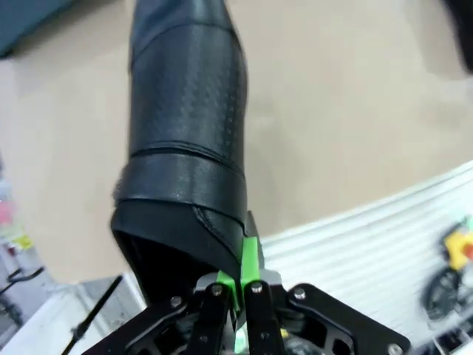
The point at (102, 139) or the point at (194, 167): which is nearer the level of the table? the point at (102, 139)
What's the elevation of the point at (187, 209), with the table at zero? approx. 9.2 inches
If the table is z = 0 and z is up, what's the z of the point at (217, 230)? approx. 9.1 inches
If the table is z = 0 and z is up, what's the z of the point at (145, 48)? approx. 7.7 inches
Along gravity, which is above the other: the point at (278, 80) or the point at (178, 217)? the point at (178, 217)
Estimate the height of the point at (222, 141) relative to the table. approx. 8.3 inches
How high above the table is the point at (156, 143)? approx. 8.7 inches
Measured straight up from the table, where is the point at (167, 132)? approx. 8.6 inches
